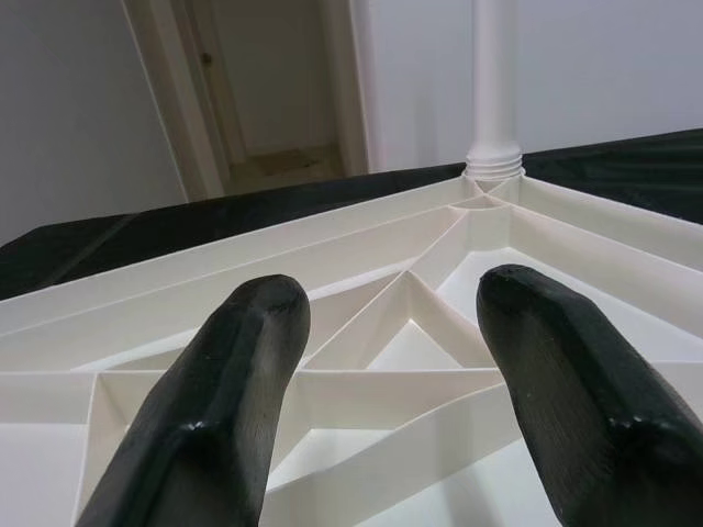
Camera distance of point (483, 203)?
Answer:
12.8 inches.
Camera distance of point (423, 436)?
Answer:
5.8 inches.
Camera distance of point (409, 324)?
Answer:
9.6 inches.
